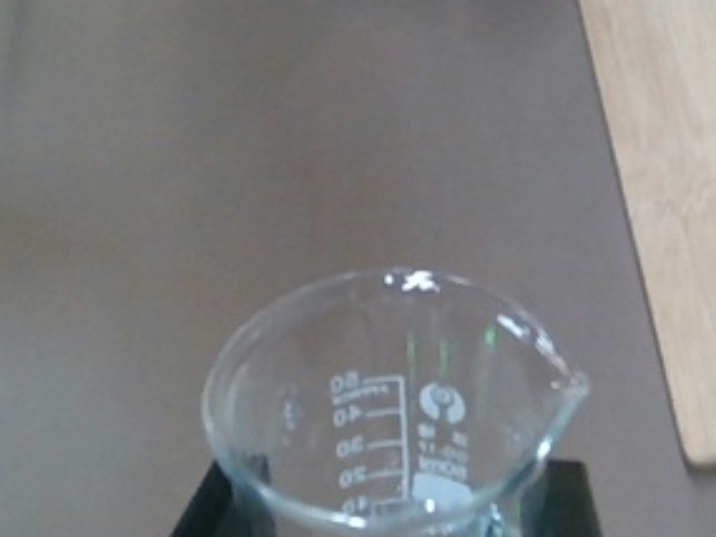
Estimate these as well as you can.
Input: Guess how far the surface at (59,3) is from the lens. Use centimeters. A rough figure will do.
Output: 55 centimeters or so.
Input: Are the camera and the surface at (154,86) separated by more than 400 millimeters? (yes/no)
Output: yes
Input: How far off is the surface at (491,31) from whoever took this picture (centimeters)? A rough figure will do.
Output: Maybe 43 centimeters.
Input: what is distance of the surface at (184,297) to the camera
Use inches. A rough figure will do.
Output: About 18 inches from the camera.
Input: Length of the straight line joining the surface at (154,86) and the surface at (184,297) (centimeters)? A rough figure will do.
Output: Roughly 12 centimeters in a straight line.
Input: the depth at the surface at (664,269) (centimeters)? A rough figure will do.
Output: It's roughly 35 centimeters from the lens.
